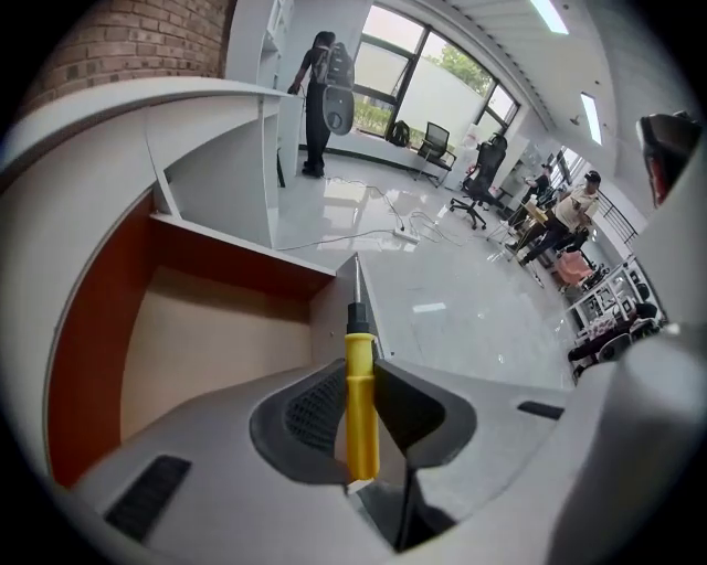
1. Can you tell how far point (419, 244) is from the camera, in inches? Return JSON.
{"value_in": 52.2}
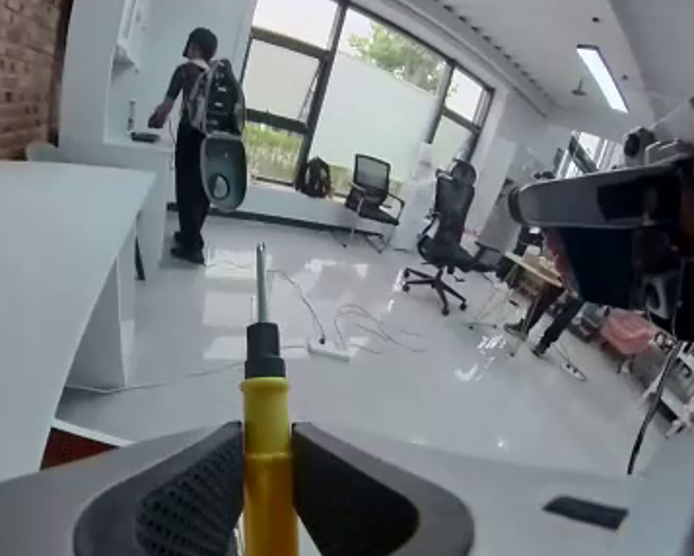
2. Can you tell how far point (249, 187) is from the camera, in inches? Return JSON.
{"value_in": 113.6}
